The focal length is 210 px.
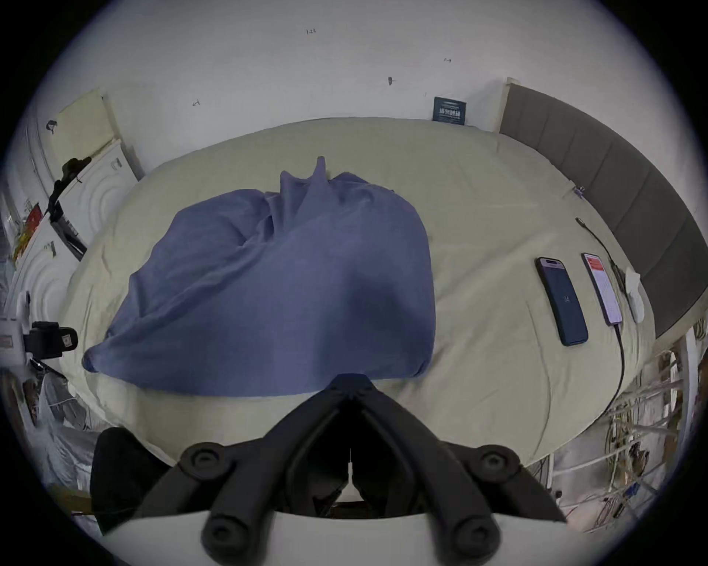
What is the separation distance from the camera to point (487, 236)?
0.282m

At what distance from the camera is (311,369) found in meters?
0.190

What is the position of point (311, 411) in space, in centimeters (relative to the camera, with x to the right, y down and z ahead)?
(-1.7, 5.0, 7.2)

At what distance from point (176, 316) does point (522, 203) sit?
64.5cm

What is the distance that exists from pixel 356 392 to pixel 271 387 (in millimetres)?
138

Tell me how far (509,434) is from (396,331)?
176 mm

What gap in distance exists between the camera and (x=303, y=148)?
49.6 cm

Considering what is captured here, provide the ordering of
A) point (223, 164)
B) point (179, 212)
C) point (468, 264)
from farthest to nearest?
point (223, 164) → point (179, 212) → point (468, 264)

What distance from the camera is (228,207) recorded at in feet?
1.066

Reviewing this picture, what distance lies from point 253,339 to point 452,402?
214mm

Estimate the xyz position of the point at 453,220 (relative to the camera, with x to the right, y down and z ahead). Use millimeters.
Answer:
(157, -101, 300)

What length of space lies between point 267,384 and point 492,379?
0.234 m

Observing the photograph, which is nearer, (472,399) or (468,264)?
(472,399)

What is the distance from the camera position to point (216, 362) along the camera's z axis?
7.43 inches

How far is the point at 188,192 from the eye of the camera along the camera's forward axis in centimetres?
42.3

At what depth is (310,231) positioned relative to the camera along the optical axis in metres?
0.264

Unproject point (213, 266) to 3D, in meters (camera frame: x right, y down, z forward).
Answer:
(-0.201, -0.025, 0.256)

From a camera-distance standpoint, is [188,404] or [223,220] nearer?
[188,404]

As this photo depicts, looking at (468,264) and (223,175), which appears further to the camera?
(223,175)

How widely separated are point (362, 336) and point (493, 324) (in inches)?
6.13

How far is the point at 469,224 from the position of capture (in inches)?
11.59

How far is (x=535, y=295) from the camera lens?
0.224 meters

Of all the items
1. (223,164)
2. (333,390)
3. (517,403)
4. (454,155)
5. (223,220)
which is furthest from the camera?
(223,164)
